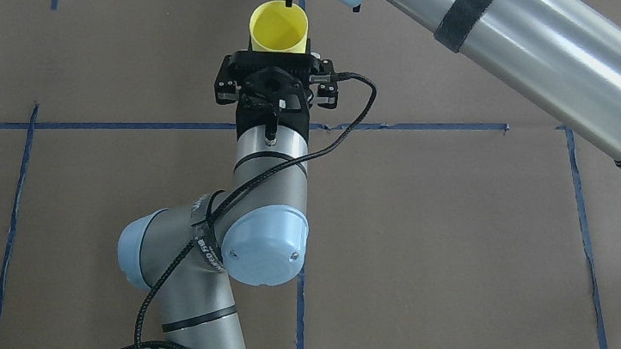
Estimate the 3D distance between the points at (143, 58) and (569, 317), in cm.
72.7
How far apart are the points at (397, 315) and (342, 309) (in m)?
0.074
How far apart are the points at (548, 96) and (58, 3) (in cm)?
83.3
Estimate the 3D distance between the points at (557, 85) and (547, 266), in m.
0.468
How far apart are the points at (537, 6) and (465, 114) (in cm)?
50.1
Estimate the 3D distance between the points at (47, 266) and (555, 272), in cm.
69.3
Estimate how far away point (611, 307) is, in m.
0.805
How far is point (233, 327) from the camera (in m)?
0.590
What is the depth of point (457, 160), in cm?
88.3
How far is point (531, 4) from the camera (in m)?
0.409
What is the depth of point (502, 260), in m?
0.828
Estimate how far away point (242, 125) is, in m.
0.618
